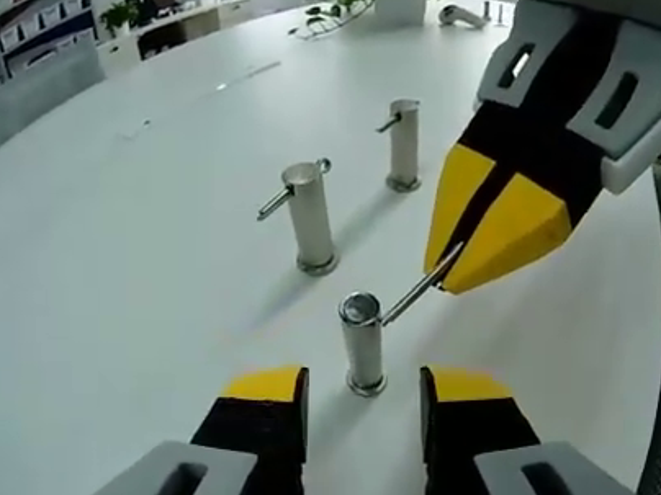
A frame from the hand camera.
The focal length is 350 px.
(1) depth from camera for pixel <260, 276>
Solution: 0.208 m.
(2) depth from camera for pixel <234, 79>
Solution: 0.497 m.
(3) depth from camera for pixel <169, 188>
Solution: 0.290 m.
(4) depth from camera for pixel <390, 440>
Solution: 0.133 m.
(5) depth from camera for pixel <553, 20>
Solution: 0.095 m.
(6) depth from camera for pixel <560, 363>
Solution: 0.141 m.
